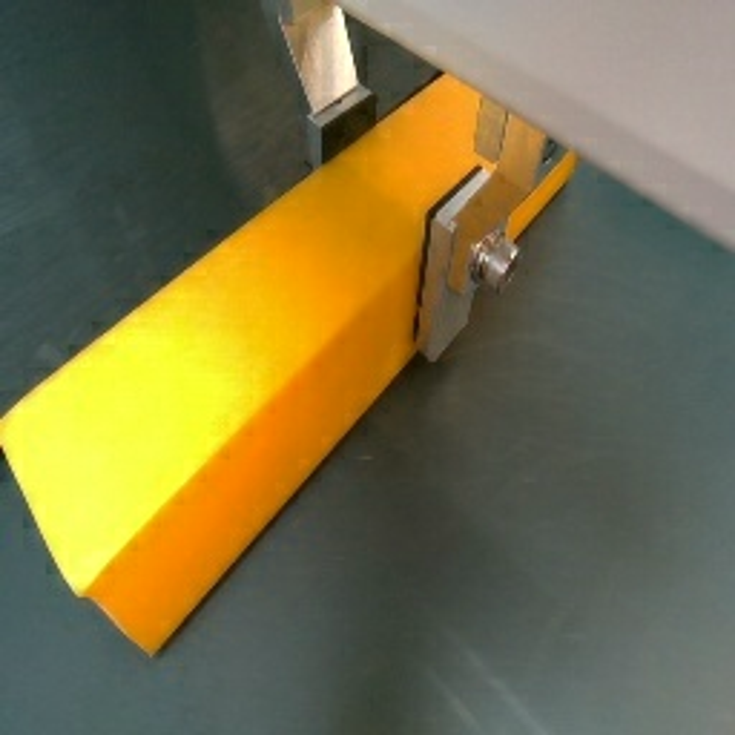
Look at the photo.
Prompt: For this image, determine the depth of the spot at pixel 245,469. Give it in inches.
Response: 3.9 inches

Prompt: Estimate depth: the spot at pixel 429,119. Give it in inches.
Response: 5.6 inches

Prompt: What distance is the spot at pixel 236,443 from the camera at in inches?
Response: 3.6 inches

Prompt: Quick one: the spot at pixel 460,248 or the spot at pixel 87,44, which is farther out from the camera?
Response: the spot at pixel 87,44

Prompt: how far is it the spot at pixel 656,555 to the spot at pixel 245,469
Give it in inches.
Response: 4.1 inches

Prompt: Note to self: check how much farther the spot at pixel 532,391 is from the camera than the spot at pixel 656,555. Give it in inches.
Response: 1.0 inches

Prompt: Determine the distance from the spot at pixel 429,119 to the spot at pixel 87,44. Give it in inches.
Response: 4.4 inches

